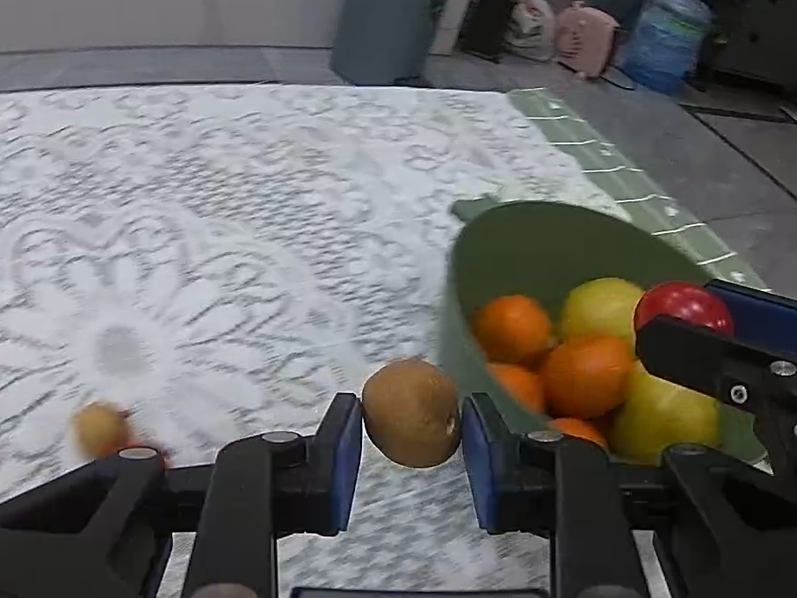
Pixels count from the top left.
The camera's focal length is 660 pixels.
Does `assert z(the fuzzy brown kiwi) <= z(the oranges)` pass, with z the distance along the camera's optical axis?
1) no 2) yes
-> 2
A sideways reach starts at the fuzzy brown kiwi and ends at the oranges. Which image direction is that, left or right?
1) right 2) left
-> 1
Switching sharp focus from the fuzzy brown kiwi to the oranges, should the focus distance move nearer or farther?
1) nearer 2) farther
-> 2
If the robot shifts sideways to the camera's right, does it go away from or toward the oranges?
1) away from 2) toward
-> 2
If the picture stays fixed, which way must the frame move to put the green plastic bowl near (531, 239) in the centre, left or right?
1) right 2) left
-> 1
